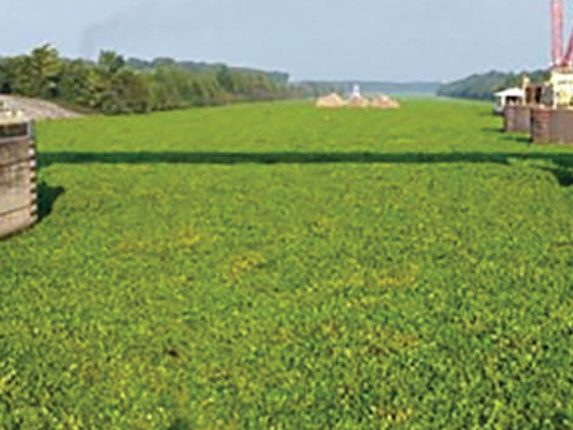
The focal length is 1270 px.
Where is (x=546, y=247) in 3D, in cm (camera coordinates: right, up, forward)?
(616, -77, 2973)

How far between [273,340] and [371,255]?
9.87 metres

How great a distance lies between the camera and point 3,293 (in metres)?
24.4

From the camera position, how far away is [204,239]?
106ft

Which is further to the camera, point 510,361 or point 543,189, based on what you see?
point 543,189

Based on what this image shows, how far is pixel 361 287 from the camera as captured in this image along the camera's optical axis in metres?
23.9

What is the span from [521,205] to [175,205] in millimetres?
11185

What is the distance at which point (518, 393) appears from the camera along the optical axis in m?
15.2

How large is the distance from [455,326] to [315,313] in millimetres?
2584

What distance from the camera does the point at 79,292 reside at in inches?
951

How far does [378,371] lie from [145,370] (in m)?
3.09

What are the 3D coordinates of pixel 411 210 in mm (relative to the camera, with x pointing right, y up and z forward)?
(3881, 132, 39209)

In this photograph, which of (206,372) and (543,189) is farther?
(543,189)

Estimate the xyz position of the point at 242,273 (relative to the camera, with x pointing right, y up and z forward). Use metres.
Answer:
(-0.85, -1.19, 26.03)

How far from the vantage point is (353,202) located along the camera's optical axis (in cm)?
4270

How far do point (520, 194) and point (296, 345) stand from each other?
28.3m

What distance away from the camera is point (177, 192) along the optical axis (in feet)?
155

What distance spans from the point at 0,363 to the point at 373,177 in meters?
37.9

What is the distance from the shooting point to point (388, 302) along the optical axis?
22083 millimetres

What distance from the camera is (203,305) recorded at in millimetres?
22154
